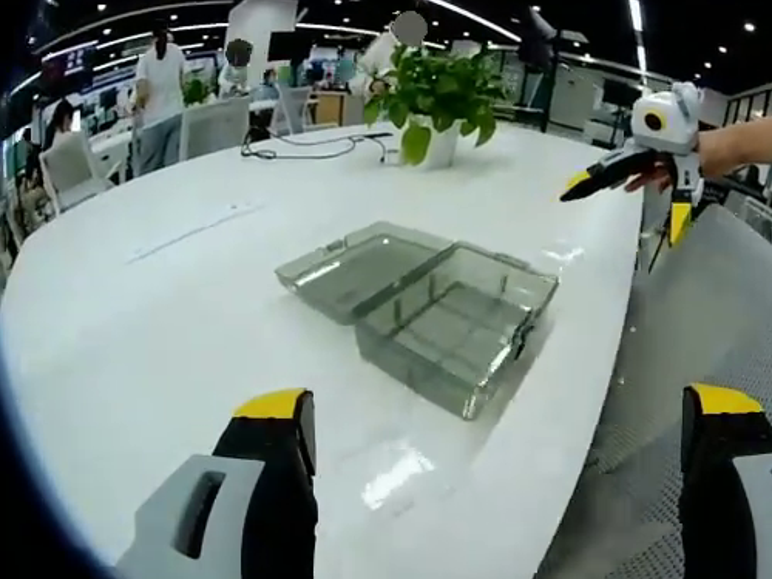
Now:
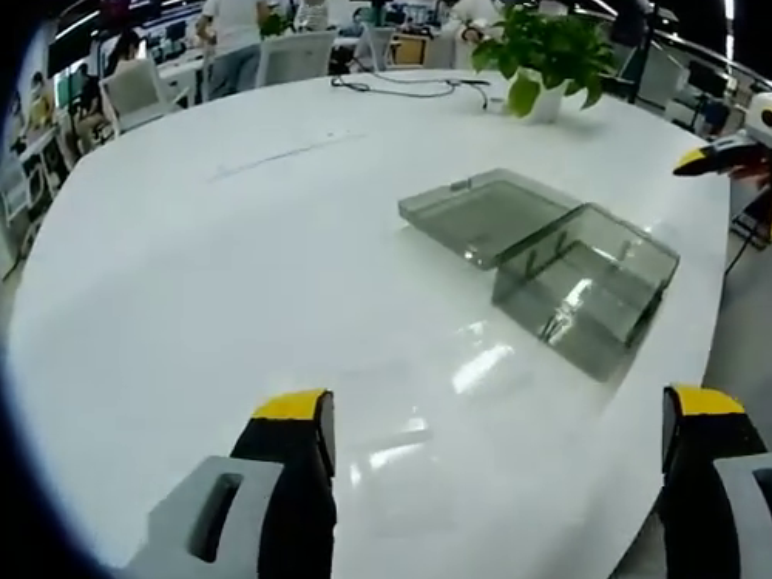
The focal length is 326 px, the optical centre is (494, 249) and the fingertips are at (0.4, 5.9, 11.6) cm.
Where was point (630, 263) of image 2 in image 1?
[509, 295]
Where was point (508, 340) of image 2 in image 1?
[377, 393]
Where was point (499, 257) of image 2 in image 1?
[353, 312]
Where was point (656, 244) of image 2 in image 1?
[534, 272]
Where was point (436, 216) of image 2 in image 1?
[313, 280]
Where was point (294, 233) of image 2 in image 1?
[193, 311]
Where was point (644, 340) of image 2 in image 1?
[527, 370]
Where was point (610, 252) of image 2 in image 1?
[491, 288]
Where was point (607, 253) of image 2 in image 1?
[488, 290]
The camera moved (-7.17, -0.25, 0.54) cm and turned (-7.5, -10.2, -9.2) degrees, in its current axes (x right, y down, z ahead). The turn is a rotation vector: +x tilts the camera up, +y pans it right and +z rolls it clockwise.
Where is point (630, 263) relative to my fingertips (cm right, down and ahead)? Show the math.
Same point in image 1: (509, 295)
Lens distortion: too large to triangulate
Depth: about 32.7 cm
Right of the camera: about 14.5 cm
Down from the camera: about 1.4 cm
From the fingertips = (right, down, depth) - fingertips = (14.5, 1.4, 32.7) - (0.4, 5.9, 11.6) = (14.1, -4.5, 21.1) cm
If I closed now, would that point be between the fingertips? no
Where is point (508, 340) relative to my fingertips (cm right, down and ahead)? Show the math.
Same point in image 1: (377, 393)
Lens distortion: too large to triangulate
Depth: about 23.5 cm
Right of the camera = (x - centre x) * depth / focal length = (508 - 494) * 23.5 / 326 = 1.0 cm
Down from the camera = (y - centre y) * depth / focal length = (340 - 249) * 23.5 / 326 = 6.6 cm
From the fingertips = (right, down, depth) - fingertips = (1.0, 6.6, 23.5) - (0.4, 5.9, 11.6) = (0.6, 0.7, 11.9) cm
If I closed now, would that point be between the fingertips? no
